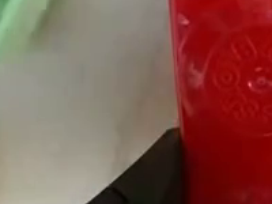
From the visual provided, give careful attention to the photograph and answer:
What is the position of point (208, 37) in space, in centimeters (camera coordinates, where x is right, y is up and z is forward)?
(1.2, 1.0, 6.9)

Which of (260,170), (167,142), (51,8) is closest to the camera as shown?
(260,170)

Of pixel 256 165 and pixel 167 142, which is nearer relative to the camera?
pixel 256 165

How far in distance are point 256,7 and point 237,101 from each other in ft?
0.049

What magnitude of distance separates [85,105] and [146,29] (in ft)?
0.089

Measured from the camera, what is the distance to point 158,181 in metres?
0.078

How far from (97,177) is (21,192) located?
0.022 m

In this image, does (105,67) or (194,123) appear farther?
(105,67)

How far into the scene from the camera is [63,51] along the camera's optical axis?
0.124 meters

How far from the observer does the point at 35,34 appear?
124 millimetres

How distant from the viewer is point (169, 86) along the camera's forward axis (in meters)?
0.121

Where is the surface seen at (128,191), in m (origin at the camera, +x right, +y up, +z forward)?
(-0.001, -0.015, 0.076)

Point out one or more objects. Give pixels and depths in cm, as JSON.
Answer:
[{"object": "red block", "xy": [253, 142], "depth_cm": 7.2}]

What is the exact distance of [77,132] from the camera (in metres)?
0.129

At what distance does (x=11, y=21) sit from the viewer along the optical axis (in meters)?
0.104

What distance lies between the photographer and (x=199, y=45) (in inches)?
2.74

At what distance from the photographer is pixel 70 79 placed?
12.6cm
